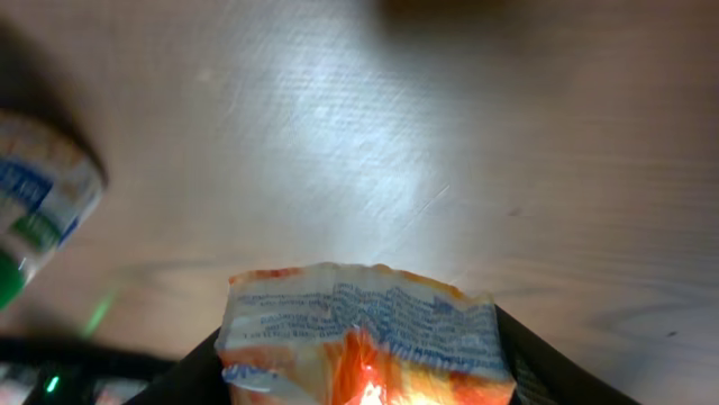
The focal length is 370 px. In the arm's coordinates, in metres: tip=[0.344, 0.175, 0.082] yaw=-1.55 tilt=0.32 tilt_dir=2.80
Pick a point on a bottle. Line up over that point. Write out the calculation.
Bottle: at (51, 174)
Where the gripper would land: (381, 140)
Offset right in the image ≈ -0.153 m
Offset up in the image ≈ -0.015 m
Image right, in the arm's axes = (cos(yaw), sin(yaw)) = (cos(-1.55), sin(-1.55)) = (0.021, -1.000)
Image up, in the arm's axes = (-sin(yaw), cos(yaw)) = (1.000, 0.021)
Move = offset right * image right + offset up * image up = -0.153 * (0.021, -1.000) + (-0.015) * (1.000, 0.021) = (-0.018, 0.153) m
Target = tip + move = (0.344, 0.175) + (-0.018, 0.153) = (0.326, 0.328) m
Distance to move = sqrt((-0.018)^2 + 0.153^2) = 0.154 m
Lined up already (within 0.02 m)? 0.154 >= 0.02, so no
